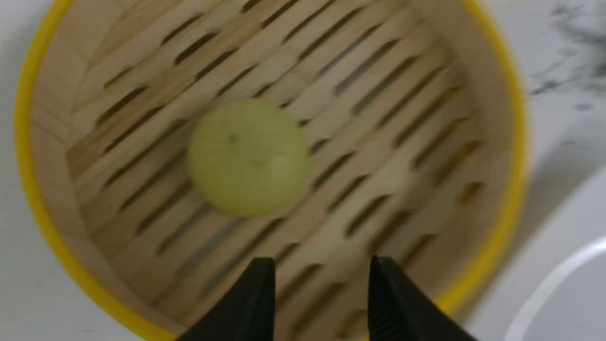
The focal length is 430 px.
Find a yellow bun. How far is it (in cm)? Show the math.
Location: (248, 157)
Edges: (188, 171), (308, 146)
Apparent size = √((308 - 188)² + (171 - 146)²) = 123 px
Real size ≈ 5.9 cm
Distance from the camera = focal length × real size / apparent size = 430 × 5.9 / 123 = 20.6 cm
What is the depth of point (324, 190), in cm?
22.5
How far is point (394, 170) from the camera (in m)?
0.230
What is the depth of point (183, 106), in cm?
23.5
